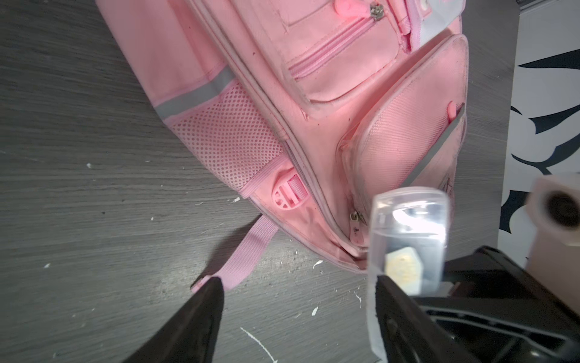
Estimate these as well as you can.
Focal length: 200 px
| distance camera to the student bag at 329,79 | 15.2 cm |
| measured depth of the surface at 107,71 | 15.7 cm |
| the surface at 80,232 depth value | 15.5 cm |
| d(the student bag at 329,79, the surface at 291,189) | 10.0 cm |
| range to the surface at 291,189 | 20.5 cm |
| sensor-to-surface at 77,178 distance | 15.3 cm |
